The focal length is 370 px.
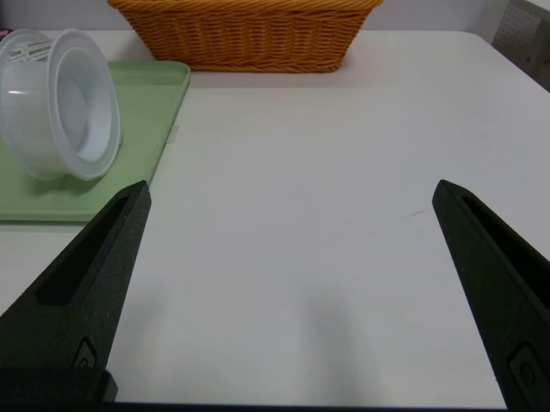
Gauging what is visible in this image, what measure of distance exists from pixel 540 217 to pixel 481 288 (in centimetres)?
23.4

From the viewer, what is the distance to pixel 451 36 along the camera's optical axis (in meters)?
0.567

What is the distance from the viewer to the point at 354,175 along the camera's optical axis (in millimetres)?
306

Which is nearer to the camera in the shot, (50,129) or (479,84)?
(50,129)

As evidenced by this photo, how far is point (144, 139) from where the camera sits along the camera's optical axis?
1.097 feet

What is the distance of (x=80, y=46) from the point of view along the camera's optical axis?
0.836ft

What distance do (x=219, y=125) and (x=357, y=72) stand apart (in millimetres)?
203

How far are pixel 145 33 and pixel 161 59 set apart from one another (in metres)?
0.041

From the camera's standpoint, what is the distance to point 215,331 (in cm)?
19.9

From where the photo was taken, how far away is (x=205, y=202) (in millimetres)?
277

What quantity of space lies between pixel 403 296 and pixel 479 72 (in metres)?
0.376

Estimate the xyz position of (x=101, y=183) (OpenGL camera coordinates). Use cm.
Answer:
(-13.7, 1.8, -28.7)

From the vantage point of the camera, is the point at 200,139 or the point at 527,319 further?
the point at 200,139

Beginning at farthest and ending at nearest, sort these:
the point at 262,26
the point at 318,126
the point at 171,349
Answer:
the point at 262,26 → the point at 318,126 → the point at 171,349

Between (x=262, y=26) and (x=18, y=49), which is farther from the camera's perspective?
(x=262, y=26)

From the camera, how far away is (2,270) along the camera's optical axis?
223mm

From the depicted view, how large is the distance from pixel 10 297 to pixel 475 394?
25.6 cm

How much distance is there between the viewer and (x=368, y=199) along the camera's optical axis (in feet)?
0.932

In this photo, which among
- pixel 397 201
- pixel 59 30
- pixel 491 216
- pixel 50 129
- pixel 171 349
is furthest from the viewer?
pixel 59 30

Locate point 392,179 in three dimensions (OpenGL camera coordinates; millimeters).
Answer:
(94, 21, -303)

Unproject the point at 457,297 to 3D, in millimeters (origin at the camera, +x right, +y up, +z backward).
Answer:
(106, -53, -221)

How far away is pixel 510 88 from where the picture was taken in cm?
43.5

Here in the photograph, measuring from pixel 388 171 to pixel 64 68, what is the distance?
25.4 centimetres
